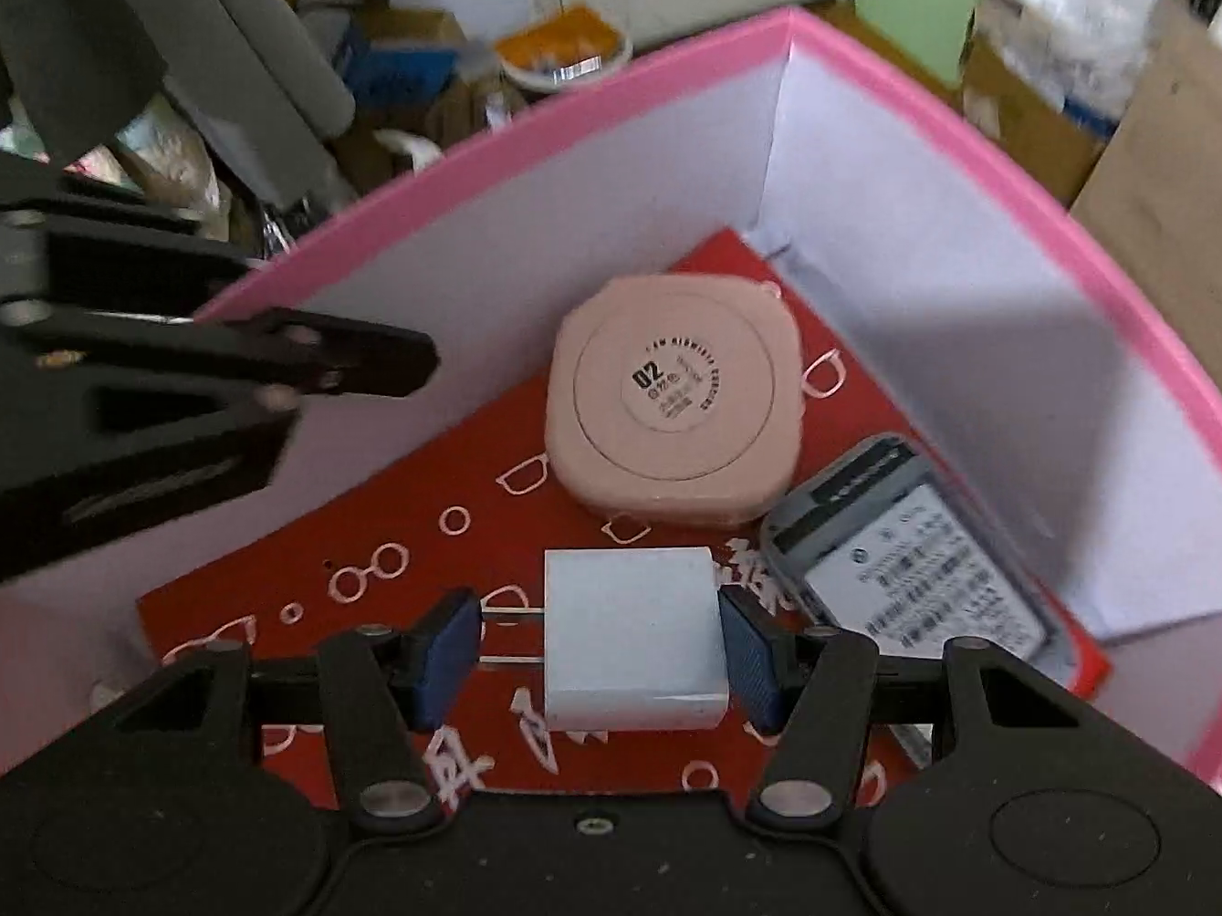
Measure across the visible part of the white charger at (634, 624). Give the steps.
Actual span ≈ 3.8 cm
Endpoints: (633, 550), (637, 730)
Span in the image = √((637 - 633)² + (730 - 550)²) = 180 px
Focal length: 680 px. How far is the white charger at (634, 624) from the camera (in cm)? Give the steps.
Depth = focal length × actual span / span in the image = 680 × 3.8 / 180 = 14.4 cm
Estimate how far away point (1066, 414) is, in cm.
15.8
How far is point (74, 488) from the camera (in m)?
0.07
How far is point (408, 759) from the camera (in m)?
0.06
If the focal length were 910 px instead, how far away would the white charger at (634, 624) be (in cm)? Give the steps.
Depth = focal length × actual span / span in the image = 910 × 3.8 / 180 = 19.2 cm
